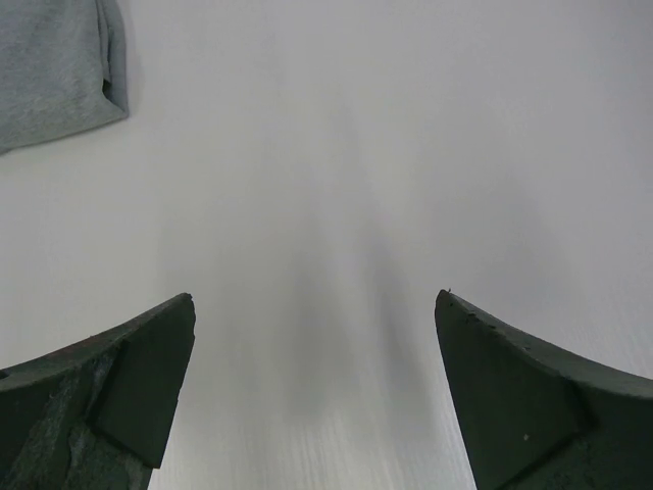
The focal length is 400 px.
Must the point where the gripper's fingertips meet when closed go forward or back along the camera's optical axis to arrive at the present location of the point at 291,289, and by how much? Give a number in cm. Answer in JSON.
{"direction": "forward", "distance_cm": 10.8}

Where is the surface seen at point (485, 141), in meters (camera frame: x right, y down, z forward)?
(0.106, -0.072, 0.267)

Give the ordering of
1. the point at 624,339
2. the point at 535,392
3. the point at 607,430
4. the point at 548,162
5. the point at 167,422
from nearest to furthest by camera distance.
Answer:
1. the point at 607,430
2. the point at 535,392
3. the point at 167,422
4. the point at 624,339
5. the point at 548,162

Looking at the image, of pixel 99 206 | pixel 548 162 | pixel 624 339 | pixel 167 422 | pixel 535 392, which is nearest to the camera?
pixel 535 392

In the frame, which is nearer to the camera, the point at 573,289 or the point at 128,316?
the point at 573,289

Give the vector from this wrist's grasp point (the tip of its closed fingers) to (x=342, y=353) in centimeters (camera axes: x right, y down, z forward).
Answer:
(1.3, 4.3, 9.1)

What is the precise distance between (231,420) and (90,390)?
0.176m

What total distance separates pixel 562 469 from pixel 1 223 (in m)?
0.380

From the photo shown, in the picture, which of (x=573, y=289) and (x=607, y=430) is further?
(x=573, y=289)

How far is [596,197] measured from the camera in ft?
0.801

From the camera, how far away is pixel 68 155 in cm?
31.7

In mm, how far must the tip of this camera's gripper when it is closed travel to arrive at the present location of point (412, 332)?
108

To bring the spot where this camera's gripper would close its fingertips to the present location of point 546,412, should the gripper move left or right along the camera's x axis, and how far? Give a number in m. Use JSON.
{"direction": "right", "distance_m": 0.047}

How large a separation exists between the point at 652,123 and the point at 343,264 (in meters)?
0.218

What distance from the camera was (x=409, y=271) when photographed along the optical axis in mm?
248

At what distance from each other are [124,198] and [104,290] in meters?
0.070

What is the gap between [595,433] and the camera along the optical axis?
64 mm

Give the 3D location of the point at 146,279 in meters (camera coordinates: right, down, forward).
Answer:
(-0.124, 0.021, 0.275)

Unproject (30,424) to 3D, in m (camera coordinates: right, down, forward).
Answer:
(-0.048, 0.028, 0.064)

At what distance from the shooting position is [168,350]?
0.397 feet

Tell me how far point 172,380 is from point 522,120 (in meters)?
0.263

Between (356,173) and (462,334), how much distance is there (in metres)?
0.172

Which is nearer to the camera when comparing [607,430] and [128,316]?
[607,430]

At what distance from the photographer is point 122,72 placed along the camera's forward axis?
0.332 metres

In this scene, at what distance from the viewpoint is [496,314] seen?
0.233 meters

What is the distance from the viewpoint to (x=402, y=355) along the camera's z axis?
0.769 ft

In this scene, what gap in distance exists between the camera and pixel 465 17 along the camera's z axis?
30.0 centimetres
